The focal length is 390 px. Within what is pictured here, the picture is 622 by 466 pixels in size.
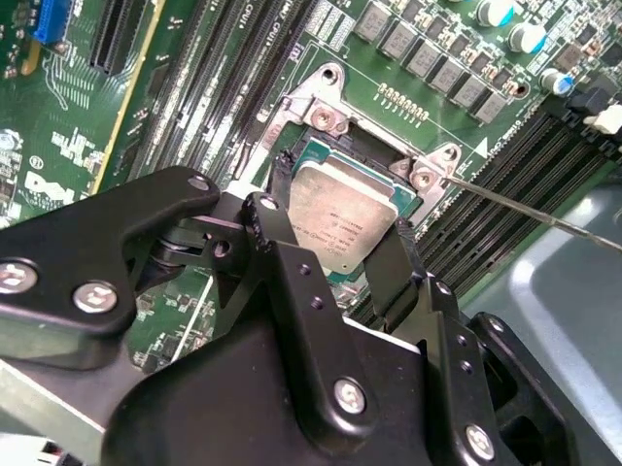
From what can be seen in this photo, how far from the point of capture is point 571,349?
0.144 metres

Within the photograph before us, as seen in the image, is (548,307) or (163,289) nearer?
(548,307)

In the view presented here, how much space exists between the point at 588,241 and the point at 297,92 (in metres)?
0.134

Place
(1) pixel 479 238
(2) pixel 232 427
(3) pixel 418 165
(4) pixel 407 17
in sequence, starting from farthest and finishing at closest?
(1) pixel 479 238 → (3) pixel 418 165 → (4) pixel 407 17 → (2) pixel 232 427

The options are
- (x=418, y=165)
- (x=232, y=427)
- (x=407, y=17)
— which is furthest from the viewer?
(x=418, y=165)

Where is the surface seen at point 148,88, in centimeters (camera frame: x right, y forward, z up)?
(-5.0, 11.8, 4.4)

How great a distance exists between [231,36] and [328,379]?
0.372 feet

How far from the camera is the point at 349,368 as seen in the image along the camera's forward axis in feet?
0.222

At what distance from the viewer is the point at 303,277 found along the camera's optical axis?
3.33 inches

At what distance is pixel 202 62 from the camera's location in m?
0.131

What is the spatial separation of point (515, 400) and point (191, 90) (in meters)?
0.137

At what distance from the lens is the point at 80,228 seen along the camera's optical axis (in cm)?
7.5

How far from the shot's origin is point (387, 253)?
5.67 inches

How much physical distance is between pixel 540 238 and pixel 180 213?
0.158 metres

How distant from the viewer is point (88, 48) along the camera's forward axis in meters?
0.130

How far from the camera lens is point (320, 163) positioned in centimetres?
14.0

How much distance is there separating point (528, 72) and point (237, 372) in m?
0.139

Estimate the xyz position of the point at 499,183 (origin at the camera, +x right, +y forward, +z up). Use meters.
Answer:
(0.078, 0.157, 0.020)

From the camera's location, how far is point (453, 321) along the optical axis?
101mm

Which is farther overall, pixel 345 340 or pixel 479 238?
pixel 479 238

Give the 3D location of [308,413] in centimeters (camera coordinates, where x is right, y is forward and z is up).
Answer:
(0.0, 6.1, -2.9)

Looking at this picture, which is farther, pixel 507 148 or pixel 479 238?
pixel 479 238

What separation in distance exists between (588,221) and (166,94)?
178mm
